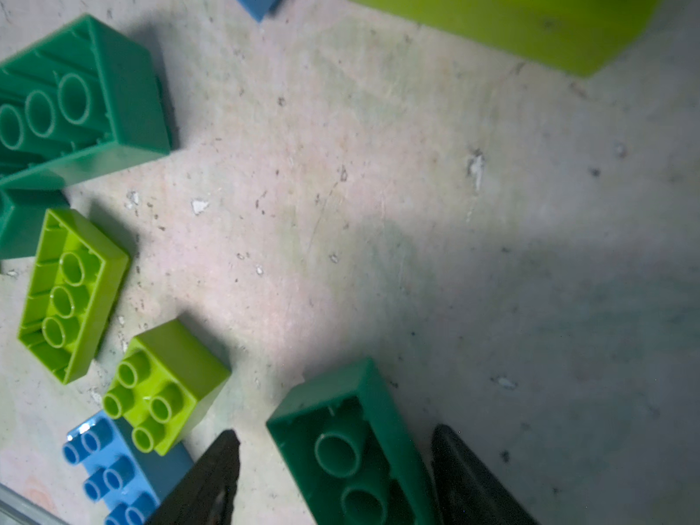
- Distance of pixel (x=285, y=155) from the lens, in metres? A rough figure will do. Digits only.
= 0.09
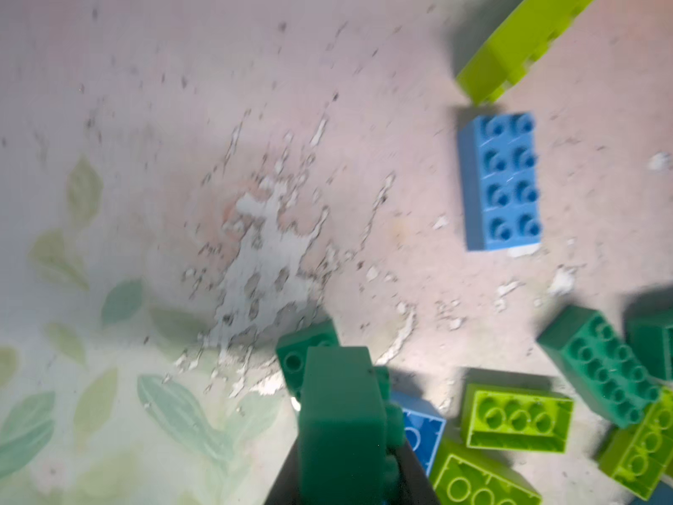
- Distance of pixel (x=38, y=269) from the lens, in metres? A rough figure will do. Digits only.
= 0.15
